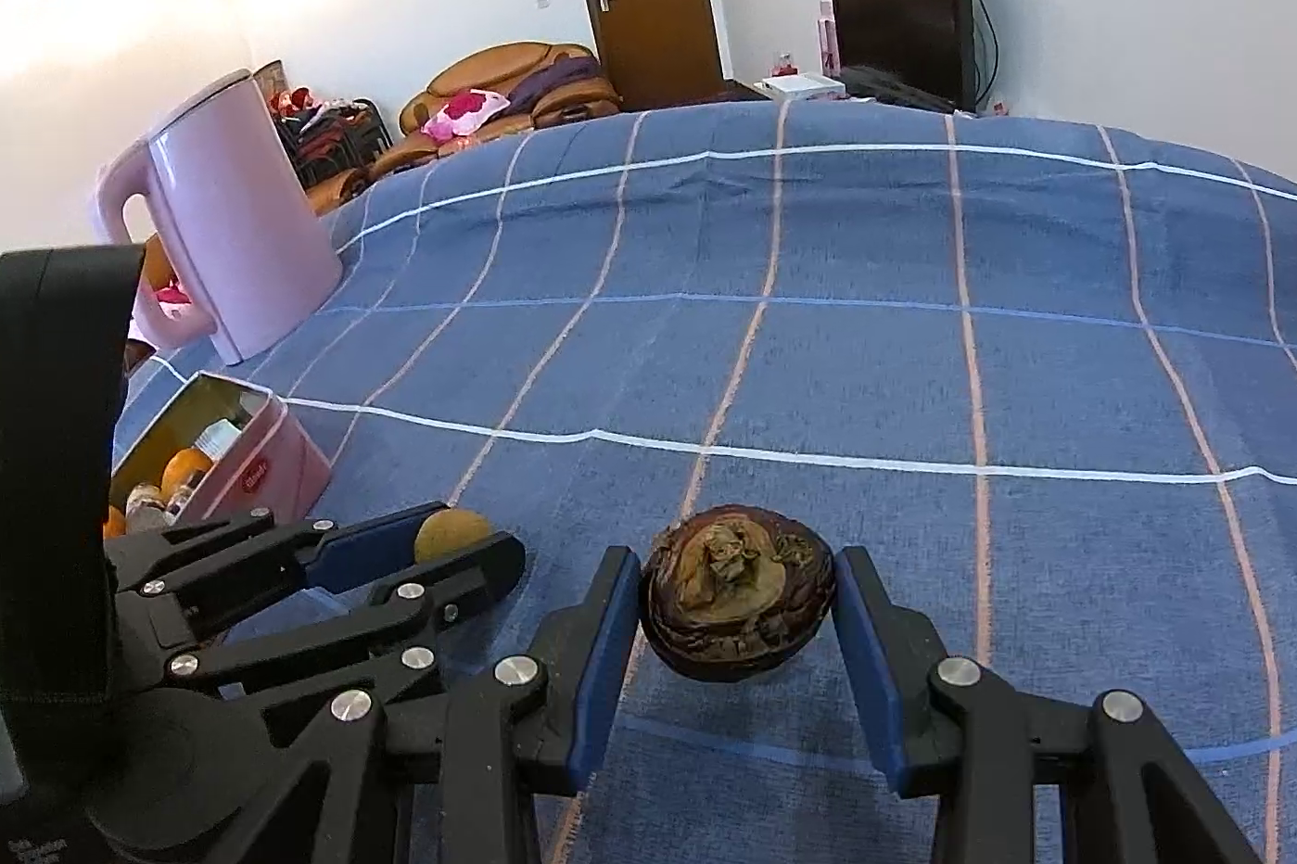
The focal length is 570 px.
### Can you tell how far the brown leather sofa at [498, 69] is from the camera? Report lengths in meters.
2.957

